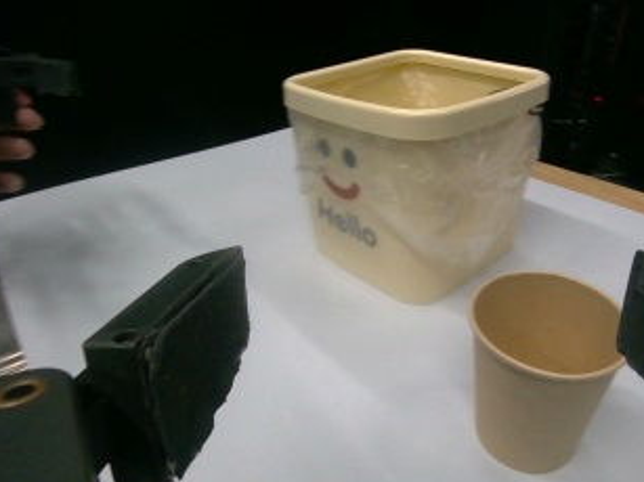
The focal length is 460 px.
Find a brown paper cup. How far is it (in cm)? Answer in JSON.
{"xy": [525, 420], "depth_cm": 20.5}
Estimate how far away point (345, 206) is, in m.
0.348
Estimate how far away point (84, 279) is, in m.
0.389
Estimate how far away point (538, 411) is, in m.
0.198
